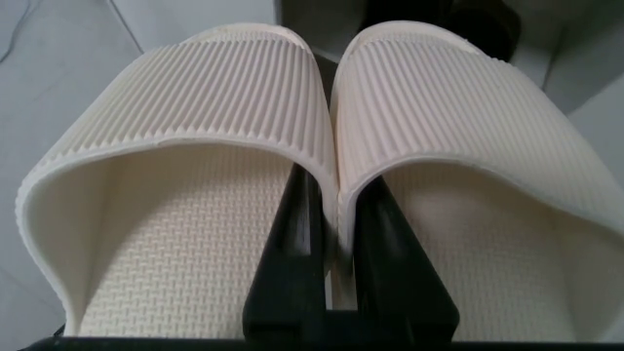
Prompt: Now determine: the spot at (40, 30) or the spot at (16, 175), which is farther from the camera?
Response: The spot at (40, 30).

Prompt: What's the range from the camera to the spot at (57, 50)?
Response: 96.2 cm.

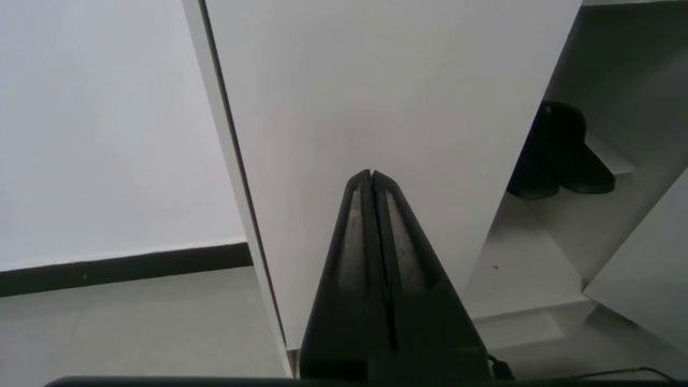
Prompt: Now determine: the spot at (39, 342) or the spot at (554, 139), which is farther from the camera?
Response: The spot at (39, 342).

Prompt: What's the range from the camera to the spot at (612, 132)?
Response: 50.7 cm.

